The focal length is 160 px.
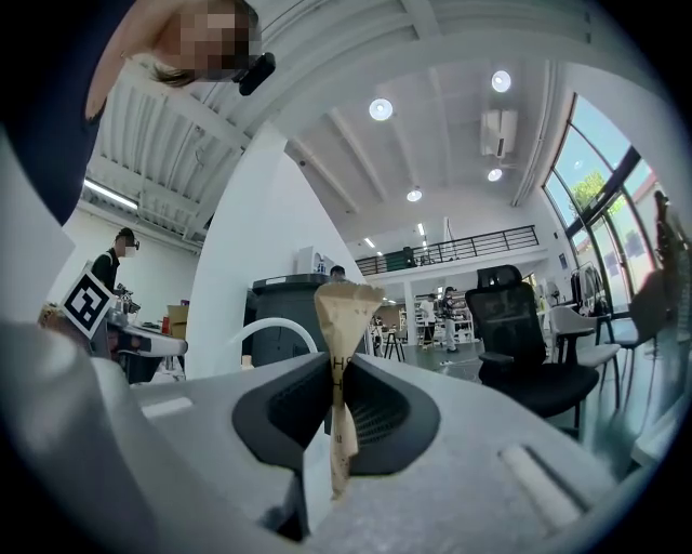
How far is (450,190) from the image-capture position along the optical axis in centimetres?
474.1

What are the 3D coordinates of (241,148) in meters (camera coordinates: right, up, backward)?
(-0.997, 1.229, -1.200)

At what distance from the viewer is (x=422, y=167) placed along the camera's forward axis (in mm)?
4322

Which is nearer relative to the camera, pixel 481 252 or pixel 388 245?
pixel 481 252

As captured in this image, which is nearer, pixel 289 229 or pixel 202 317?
pixel 202 317

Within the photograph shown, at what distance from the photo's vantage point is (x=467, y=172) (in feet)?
13.023

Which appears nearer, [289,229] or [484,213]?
[289,229]

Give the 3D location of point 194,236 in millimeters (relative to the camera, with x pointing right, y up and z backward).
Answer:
(-3211, 823, -2722)

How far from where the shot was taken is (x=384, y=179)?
5101mm

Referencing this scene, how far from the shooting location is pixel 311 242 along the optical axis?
260.0cm

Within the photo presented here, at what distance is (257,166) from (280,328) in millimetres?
1054

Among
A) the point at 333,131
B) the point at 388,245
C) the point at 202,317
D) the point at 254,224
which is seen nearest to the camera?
the point at 202,317

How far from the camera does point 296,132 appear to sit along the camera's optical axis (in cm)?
112.5

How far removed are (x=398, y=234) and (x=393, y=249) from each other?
625mm

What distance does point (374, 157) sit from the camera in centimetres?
439.6

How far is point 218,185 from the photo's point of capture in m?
1.564

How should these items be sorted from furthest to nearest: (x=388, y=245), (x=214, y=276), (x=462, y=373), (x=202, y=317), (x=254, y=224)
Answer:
(x=388, y=245), (x=462, y=373), (x=254, y=224), (x=214, y=276), (x=202, y=317)

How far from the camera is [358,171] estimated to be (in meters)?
4.932

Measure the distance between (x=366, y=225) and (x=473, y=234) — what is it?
3.854 m

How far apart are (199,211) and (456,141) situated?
6151mm

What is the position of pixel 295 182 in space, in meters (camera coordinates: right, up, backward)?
(-0.844, 1.617, -2.572)

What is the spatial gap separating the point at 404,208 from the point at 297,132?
17.333ft

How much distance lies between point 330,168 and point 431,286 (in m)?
5.209
